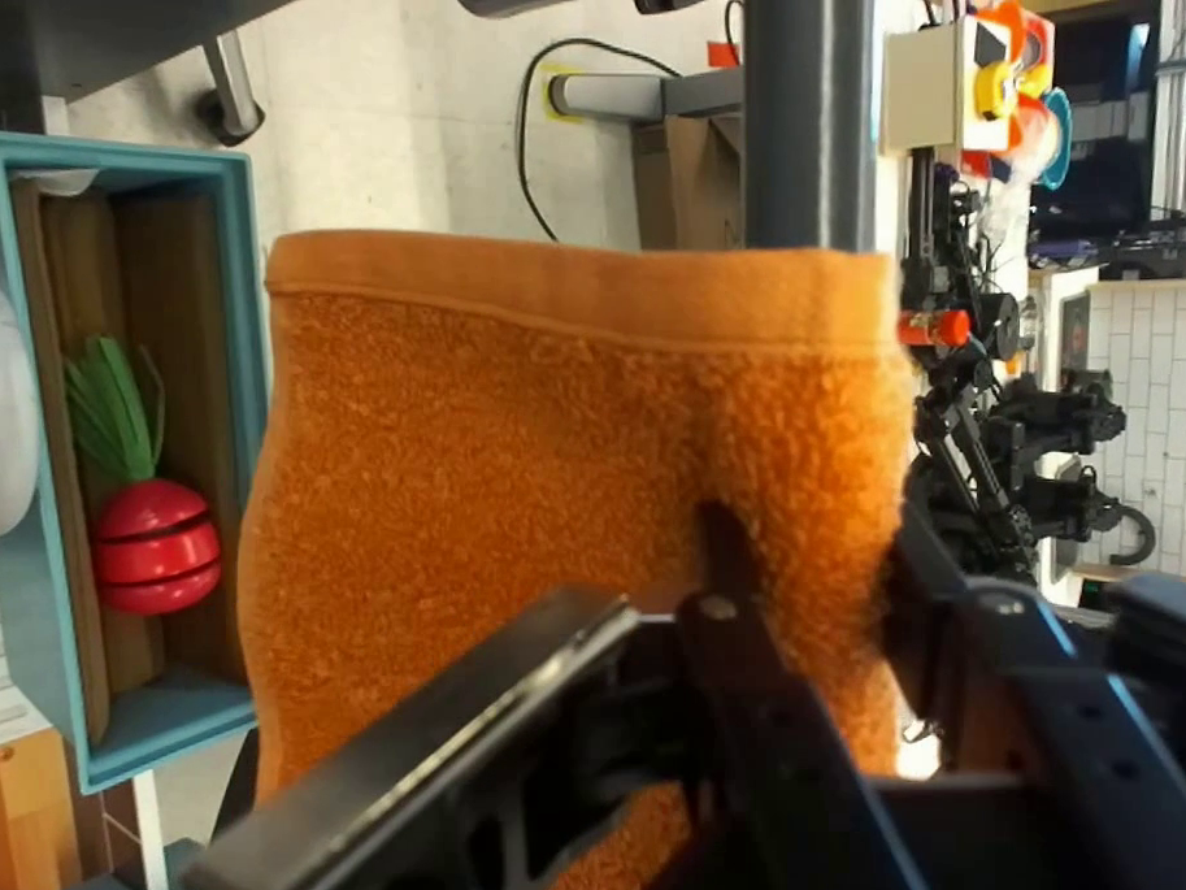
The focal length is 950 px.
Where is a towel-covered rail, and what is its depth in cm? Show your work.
Position in the image: (808, 130)
Edges: (744, 126), (877, 126)
Apparent size = 877 - 744 = 133 px
Physical size ≈ 2.0 cm
Depth = focal length × physical size / apparent size = 950 × 2.0 / 133 = 14.3 cm
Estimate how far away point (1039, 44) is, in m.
1.110
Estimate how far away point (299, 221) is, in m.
1.120
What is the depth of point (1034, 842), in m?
0.088
